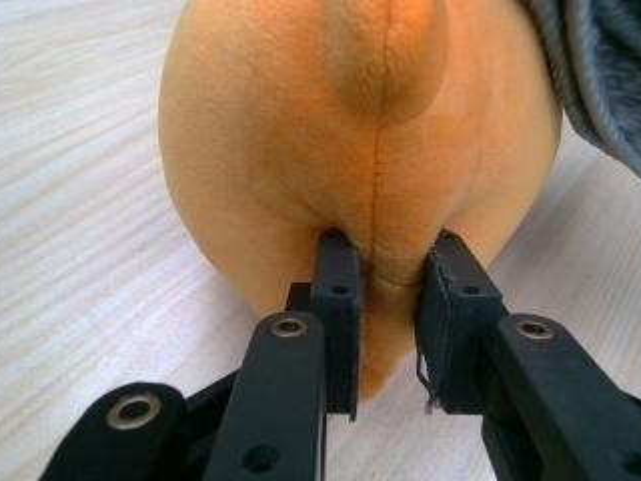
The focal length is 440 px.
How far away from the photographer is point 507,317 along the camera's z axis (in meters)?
0.072

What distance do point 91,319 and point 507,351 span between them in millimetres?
138

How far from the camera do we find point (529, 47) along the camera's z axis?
0.093 meters

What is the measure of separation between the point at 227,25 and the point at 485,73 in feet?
0.186

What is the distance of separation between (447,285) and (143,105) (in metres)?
0.199

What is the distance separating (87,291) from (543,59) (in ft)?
0.524

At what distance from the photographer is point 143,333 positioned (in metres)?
0.151

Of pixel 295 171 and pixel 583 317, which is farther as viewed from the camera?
pixel 583 317

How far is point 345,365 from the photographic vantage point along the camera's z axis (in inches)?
3.05

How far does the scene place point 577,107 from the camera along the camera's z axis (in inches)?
4.44

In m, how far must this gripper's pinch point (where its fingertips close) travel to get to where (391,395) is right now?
0.056

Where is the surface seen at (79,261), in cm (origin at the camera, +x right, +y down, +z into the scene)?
(-8.9, 0.8, 16.6)

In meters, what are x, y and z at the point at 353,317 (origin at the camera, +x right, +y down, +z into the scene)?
(0.006, 0.013, 0.076)

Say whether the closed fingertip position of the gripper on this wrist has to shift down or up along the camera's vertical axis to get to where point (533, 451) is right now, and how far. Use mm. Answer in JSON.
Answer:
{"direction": "down", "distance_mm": 24}

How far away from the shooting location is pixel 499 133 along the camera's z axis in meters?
0.101

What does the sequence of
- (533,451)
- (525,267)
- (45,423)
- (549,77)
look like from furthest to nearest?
(525,267)
(45,423)
(549,77)
(533,451)

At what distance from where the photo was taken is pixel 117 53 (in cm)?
24.8

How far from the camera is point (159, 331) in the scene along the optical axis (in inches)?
5.99

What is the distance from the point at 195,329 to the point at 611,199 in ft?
0.692

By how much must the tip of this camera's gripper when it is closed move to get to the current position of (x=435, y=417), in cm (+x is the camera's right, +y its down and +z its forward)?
(2.1, 5.2, 3.0)

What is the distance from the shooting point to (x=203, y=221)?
105mm

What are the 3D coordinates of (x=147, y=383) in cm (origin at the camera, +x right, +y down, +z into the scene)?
(-2.5, 2.1, 6.4)

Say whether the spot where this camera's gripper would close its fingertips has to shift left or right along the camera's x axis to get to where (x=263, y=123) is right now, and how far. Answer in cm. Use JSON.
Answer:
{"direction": "left", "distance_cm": 2.7}

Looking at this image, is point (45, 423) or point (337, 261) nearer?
point (337, 261)

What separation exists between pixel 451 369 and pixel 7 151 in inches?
8.17

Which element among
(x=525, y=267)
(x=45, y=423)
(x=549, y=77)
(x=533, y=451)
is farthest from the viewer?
(x=525, y=267)

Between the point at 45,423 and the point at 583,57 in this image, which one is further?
the point at 45,423
